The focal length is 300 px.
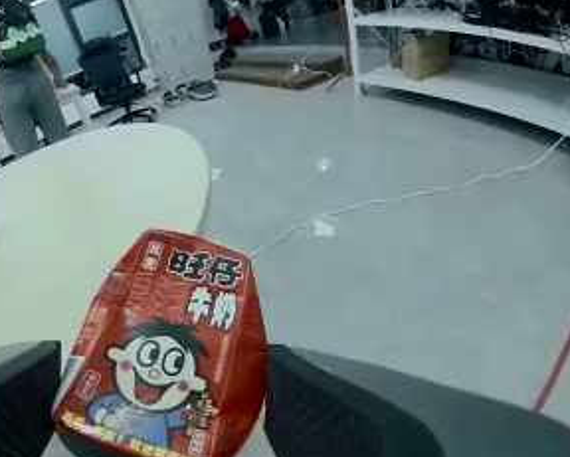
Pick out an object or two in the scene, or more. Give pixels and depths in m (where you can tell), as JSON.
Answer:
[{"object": "person", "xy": [18, 72]}, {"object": "packet", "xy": [167, 351], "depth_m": 0.087}]

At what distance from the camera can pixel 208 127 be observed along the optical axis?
2.65 meters

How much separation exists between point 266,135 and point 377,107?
3.074 feet

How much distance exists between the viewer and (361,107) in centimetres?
249.3

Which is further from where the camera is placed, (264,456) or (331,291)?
(331,291)

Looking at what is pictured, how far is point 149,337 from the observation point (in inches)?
3.45

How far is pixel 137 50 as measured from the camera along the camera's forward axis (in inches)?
166.04

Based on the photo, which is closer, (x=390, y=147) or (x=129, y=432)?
(x=129, y=432)

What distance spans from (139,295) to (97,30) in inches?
220.75

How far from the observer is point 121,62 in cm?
293.5

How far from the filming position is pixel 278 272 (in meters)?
1.27

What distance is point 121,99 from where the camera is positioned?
9.127 ft

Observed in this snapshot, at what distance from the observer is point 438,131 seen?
6.660 ft

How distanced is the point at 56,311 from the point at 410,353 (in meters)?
1.01

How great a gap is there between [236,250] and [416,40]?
2025 mm

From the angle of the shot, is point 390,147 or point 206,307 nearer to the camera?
point 206,307

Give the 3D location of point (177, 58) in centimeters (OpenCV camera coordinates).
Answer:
(-152.4, -270.5, 409.1)

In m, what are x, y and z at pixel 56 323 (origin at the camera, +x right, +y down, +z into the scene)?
(-0.232, 0.111, 0.250)
